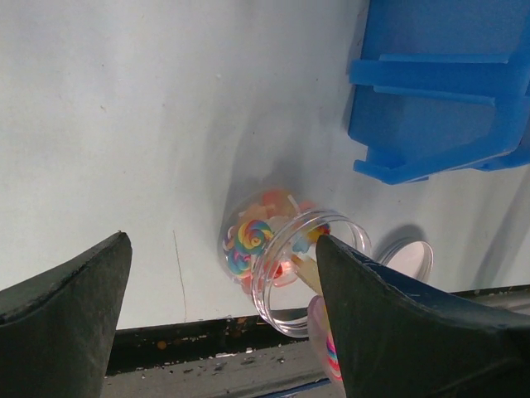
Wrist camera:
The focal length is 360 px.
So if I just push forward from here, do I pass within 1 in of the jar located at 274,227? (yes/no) no
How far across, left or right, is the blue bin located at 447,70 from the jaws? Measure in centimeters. right by 11.8 cm
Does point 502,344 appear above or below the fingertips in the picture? below
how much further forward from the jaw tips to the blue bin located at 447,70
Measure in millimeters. 87 mm
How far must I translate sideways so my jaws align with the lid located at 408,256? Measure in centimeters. right by 18.9 cm
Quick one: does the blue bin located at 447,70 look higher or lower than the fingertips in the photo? higher
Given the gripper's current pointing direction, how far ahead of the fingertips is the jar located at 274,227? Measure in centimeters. 4.3 cm
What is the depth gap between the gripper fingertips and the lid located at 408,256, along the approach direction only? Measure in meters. 0.103 m
